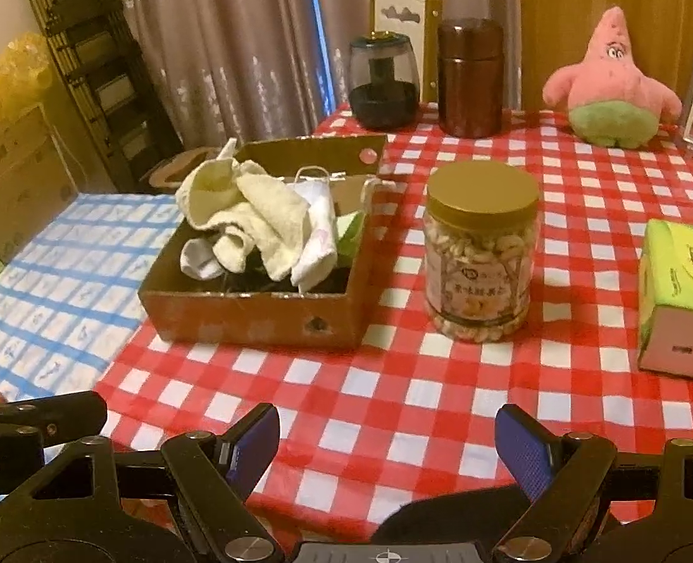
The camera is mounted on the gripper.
Input: Which is nearer to the camera, would you say: the point at (x=661, y=100) or the point at (x=143, y=253)?
Output: The point at (x=661, y=100) is closest.
Input: Which is nearer to the camera, would you say: the point at (x=360, y=137) or the point at (x=112, y=228)?
Output: The point at (x=360, y=137) is closest.
Input: Which is nearer to the camera, would you say: the point at (x=259, y=315) or the point at (x=524, y=142)?
Output: The point at (x=259, y=315) is closest.
Input: What's the distance to the point at (x=225, y=167) from the camera position?
Output: Roughly 20.0 inches from the viewpoint.
Input: Please compute the straight-line distance between the point at (x=661, y=100) and the point at (x=259, y=315).
Output: Best guess: 27.1 inches.
